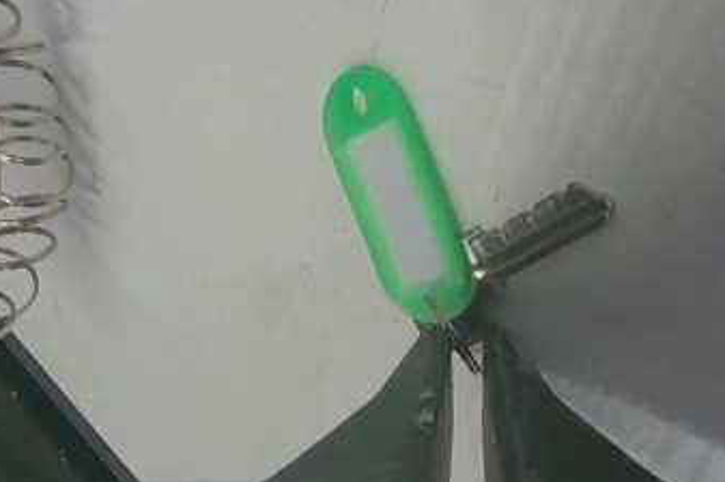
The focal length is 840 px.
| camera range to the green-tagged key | 15 cm |
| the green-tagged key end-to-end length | 5 cm |
